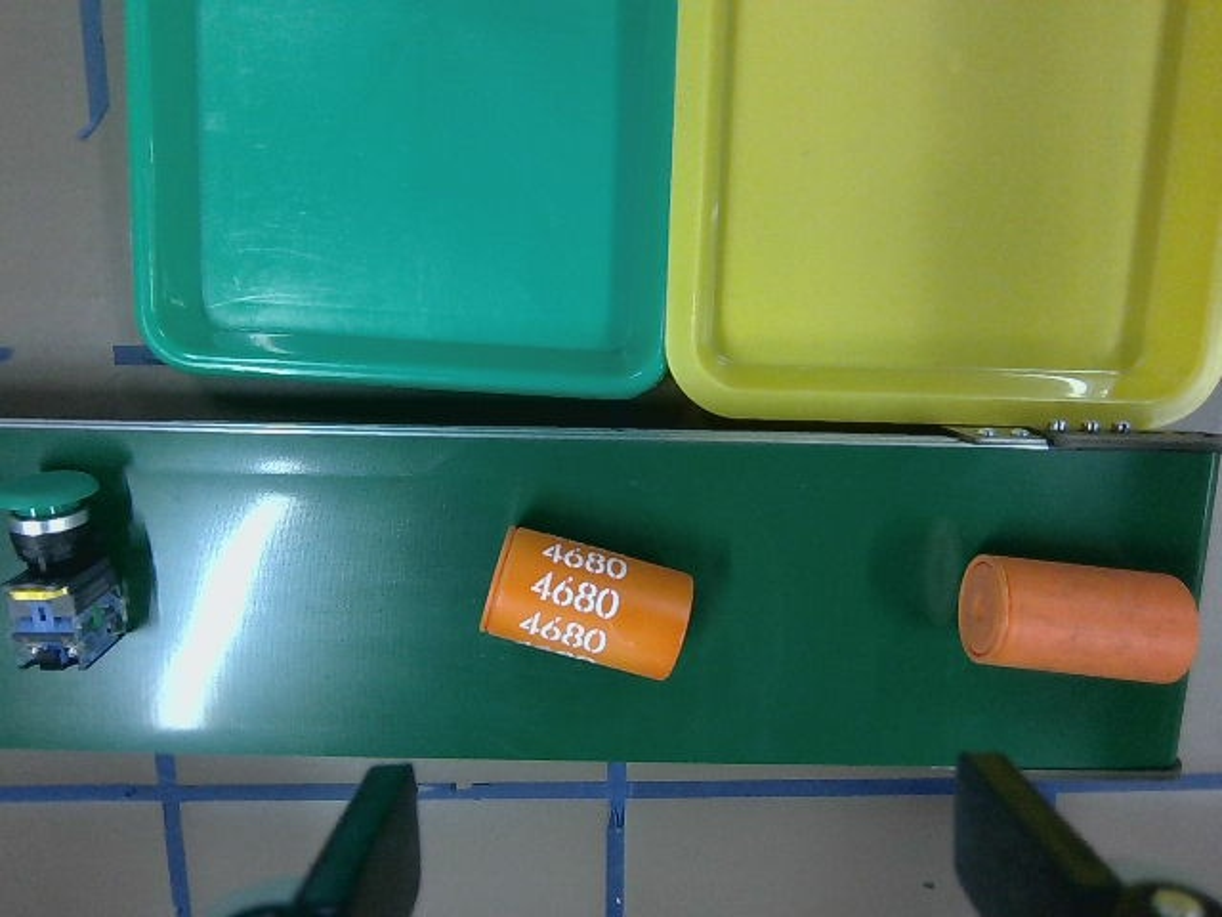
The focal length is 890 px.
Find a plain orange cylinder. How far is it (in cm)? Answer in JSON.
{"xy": [1041, 616], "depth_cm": 36.2}
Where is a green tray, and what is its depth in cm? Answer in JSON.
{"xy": [396, 191], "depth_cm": 42.2}
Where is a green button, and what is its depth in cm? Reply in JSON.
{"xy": [44, 495], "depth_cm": 35.9}
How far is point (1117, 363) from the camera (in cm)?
43.9
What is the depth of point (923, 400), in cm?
41.4
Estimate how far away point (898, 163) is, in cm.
42.0
